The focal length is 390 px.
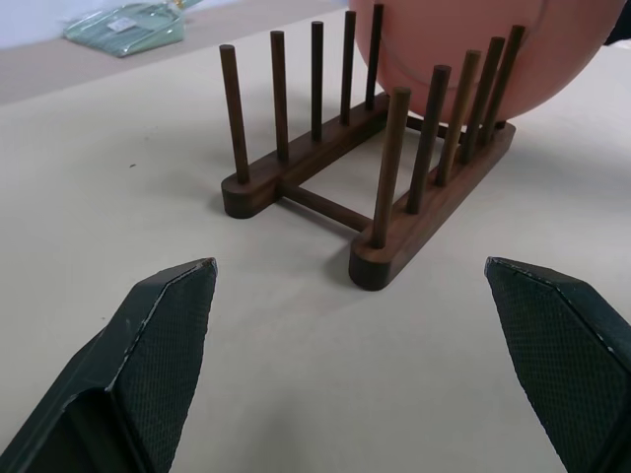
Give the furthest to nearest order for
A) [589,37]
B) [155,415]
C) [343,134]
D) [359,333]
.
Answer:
1. [343,134]
2. [589,37]
3. [359,333]
4. [155,415]

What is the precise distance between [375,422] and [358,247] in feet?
0.265

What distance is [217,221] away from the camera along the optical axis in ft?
0.764

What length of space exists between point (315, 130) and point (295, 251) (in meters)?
0.107

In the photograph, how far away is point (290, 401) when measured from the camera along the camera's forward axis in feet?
0.474

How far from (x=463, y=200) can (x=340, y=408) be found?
169mm

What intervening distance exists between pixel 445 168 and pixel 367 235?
70 millimetres

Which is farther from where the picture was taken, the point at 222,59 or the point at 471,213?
the point at 471,213

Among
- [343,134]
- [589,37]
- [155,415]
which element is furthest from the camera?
[343,134]

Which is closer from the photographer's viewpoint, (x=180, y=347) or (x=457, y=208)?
(x=180, y=347)

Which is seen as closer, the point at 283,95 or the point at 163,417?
the point at 163,417

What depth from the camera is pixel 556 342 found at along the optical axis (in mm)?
74

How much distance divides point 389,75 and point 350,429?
0.268 m

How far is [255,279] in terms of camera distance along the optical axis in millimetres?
196

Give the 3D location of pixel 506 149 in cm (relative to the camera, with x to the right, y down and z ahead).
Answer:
(14.9, -7.0, 30.2)

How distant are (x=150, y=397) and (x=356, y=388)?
100 mm

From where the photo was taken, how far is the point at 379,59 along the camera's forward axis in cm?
30.8

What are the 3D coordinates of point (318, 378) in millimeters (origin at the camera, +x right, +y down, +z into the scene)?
(1, 55, 153)

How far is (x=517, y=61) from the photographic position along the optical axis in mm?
247

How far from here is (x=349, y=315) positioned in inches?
7.07

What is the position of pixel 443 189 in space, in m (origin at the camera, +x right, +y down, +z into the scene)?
(0.077, -0.030, 0.235)

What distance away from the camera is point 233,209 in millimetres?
234

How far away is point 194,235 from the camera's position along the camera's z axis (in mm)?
222
